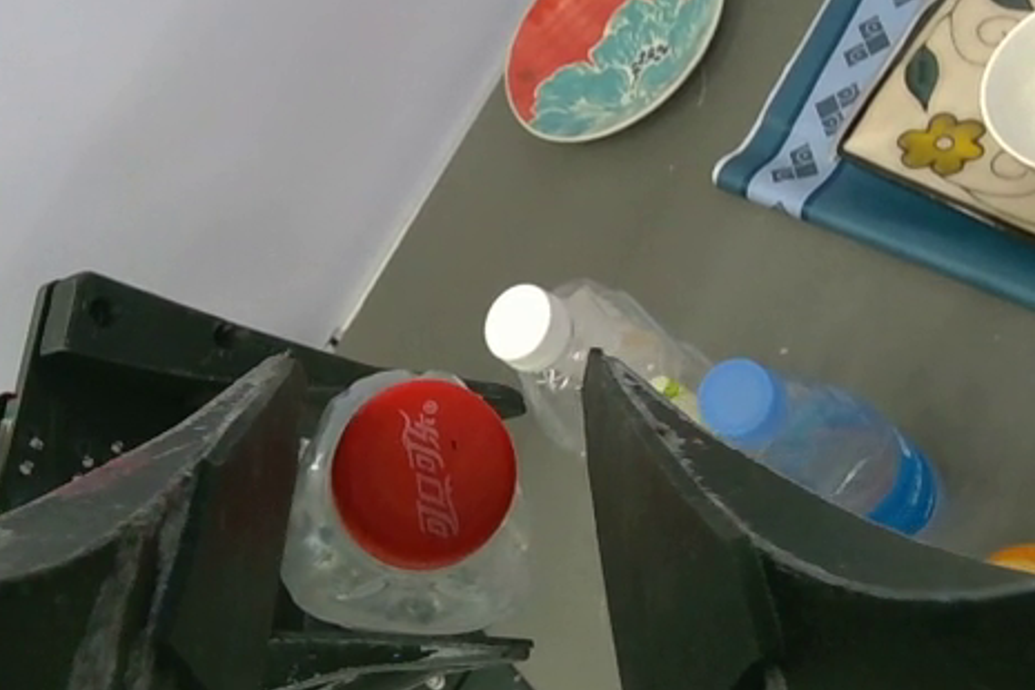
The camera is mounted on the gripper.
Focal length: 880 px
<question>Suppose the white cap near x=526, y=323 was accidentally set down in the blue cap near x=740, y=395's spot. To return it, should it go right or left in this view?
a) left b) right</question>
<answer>a</answer>
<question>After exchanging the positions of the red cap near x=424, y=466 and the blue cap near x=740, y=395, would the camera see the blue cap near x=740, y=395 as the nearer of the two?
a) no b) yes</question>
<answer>b</answer>
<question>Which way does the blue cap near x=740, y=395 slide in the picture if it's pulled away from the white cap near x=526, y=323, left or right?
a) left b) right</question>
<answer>b</answer>
